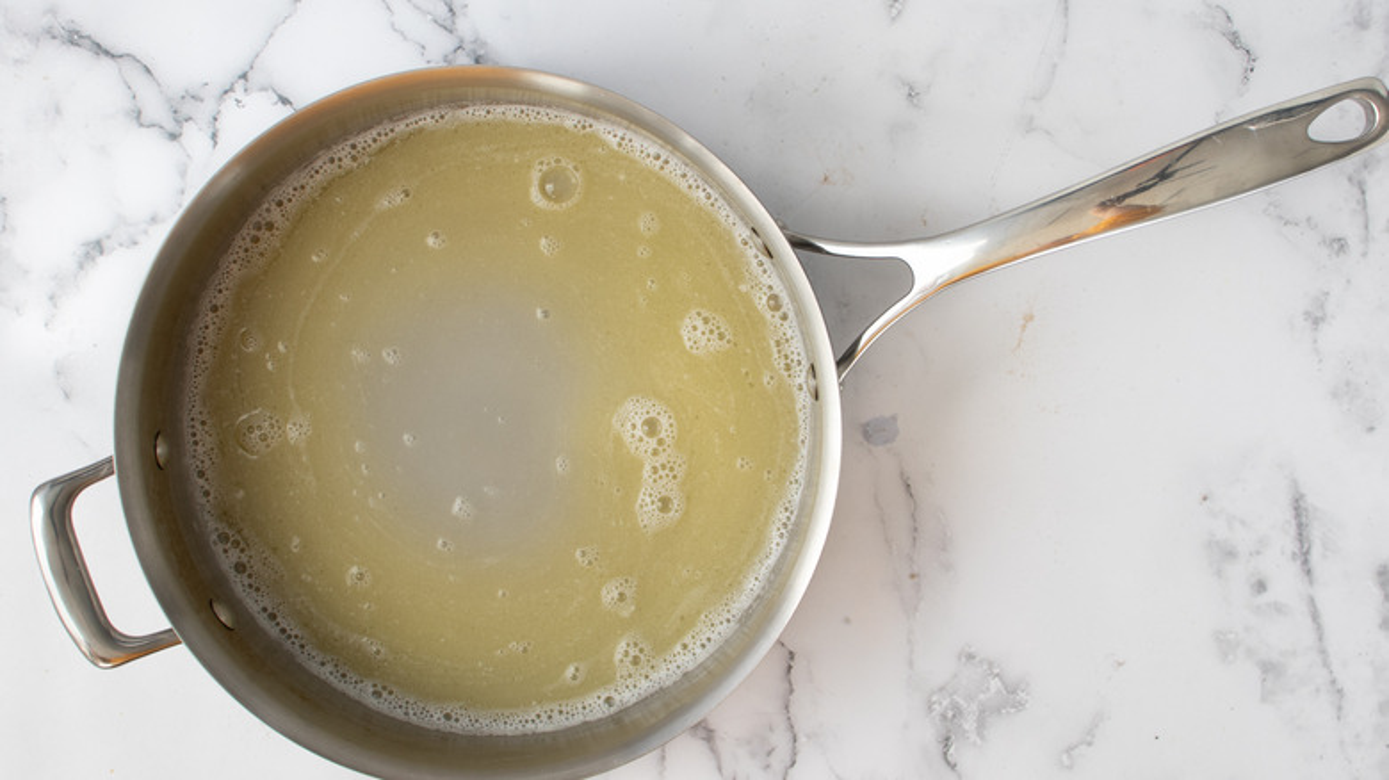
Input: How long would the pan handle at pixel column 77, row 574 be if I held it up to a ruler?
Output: ~7.5 centimetres
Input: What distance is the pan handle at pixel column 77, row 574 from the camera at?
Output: ~53.7 centimetres
